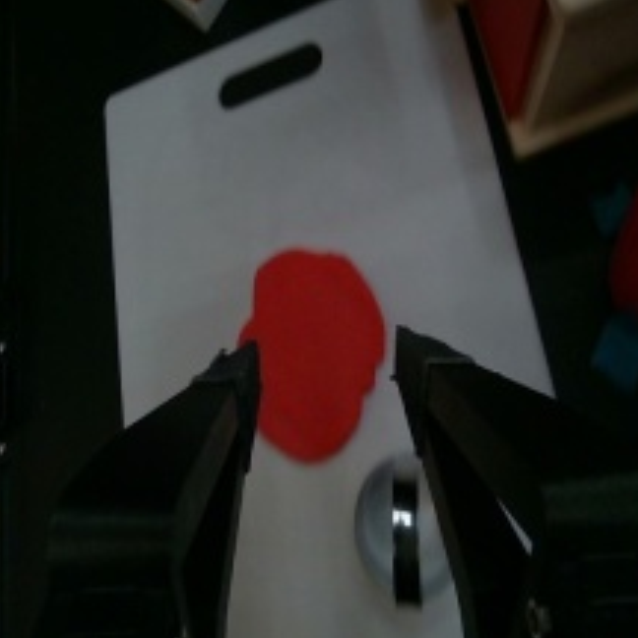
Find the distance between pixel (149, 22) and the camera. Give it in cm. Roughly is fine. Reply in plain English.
The camera is 38cm from pixel (149, 22).

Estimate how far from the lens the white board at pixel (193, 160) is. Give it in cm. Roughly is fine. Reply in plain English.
Estimated at 35cm.

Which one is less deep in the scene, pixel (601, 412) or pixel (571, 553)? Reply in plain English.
Pixel (571, 553) is closer to the camera.

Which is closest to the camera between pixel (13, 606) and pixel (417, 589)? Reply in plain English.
The nearer one is pixel (417, 589).

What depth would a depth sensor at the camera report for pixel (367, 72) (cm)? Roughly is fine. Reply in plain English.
Looks like 33cm.

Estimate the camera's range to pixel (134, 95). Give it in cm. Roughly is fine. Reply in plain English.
Depth: 37cm.

